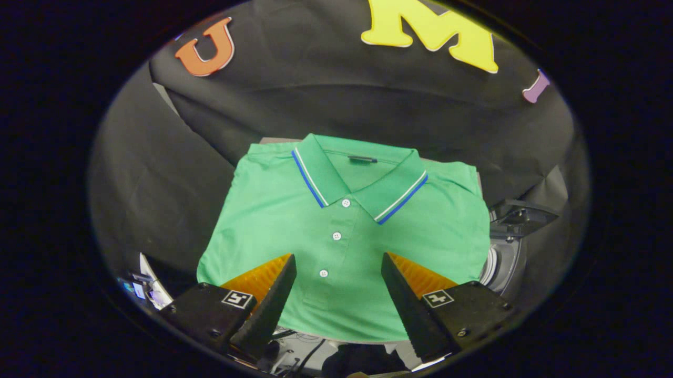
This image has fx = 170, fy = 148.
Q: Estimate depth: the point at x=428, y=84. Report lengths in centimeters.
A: Approximately 33.7cm.
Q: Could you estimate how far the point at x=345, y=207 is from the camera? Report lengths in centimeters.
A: Approximately 17.5cm.
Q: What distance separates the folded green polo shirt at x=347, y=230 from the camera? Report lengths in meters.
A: Approximately 0.162m.
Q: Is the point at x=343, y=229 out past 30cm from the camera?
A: No.
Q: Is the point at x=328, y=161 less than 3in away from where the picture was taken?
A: No.
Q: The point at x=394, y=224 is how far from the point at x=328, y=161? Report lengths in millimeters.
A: Approximately 111mm.
